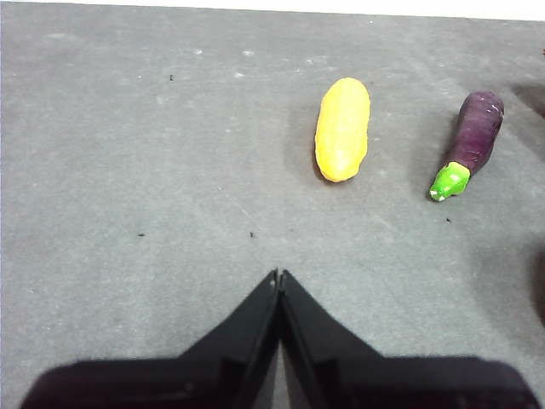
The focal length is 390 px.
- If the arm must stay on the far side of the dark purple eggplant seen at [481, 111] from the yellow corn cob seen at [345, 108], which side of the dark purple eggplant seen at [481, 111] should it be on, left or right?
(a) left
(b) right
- b
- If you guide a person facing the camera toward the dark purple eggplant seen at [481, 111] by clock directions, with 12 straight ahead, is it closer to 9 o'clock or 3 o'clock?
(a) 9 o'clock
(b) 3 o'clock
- a
